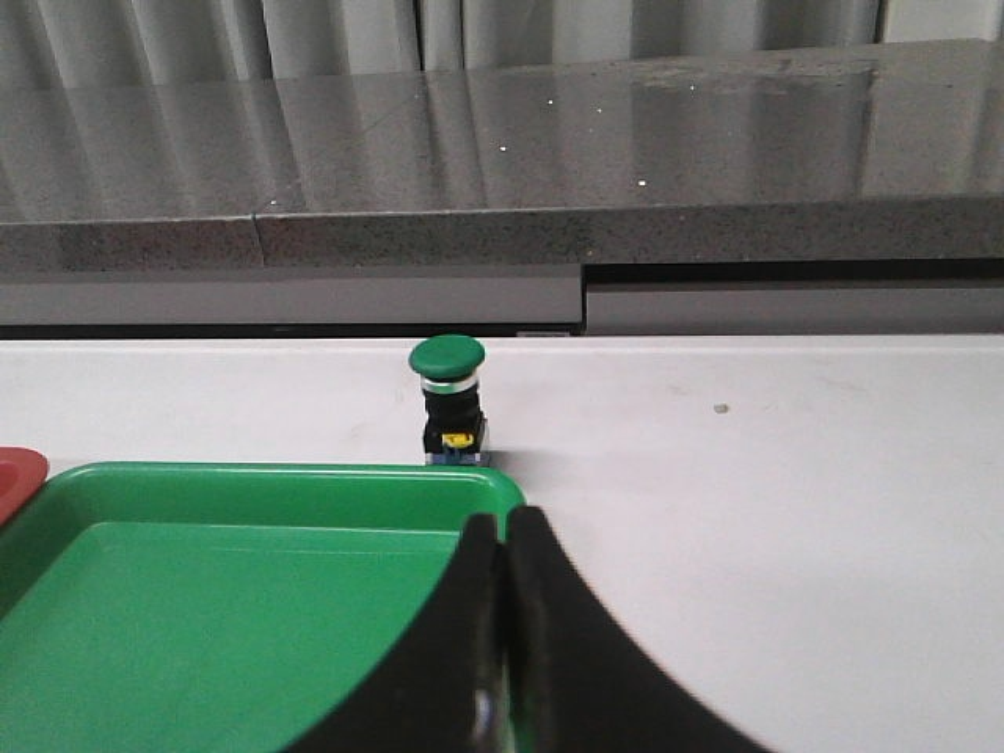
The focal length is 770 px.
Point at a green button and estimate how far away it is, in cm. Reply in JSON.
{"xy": [444, 356], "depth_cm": 38.5}
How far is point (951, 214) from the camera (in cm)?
47.3
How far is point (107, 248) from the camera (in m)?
0.56
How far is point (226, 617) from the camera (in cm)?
34.5
